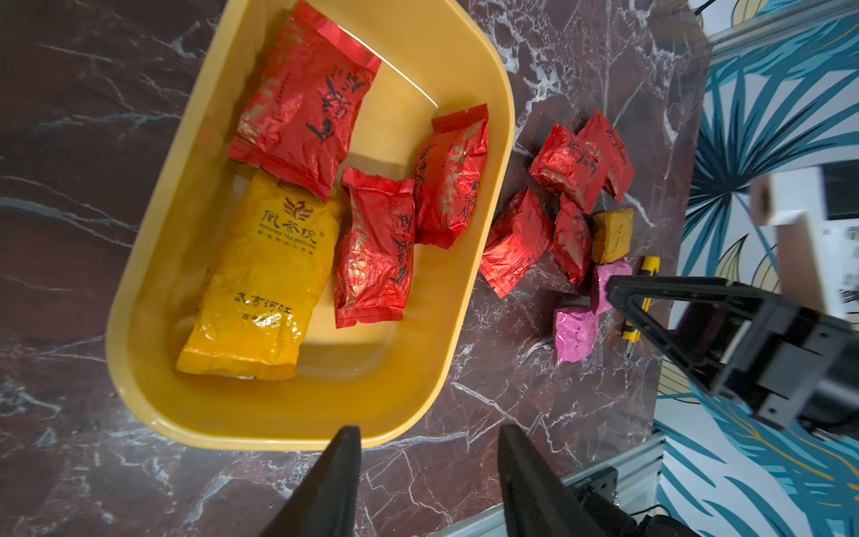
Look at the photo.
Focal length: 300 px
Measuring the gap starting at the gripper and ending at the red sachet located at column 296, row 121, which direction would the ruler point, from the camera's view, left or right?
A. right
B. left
B. left
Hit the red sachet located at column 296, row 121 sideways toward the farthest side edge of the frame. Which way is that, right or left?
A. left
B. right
B. right
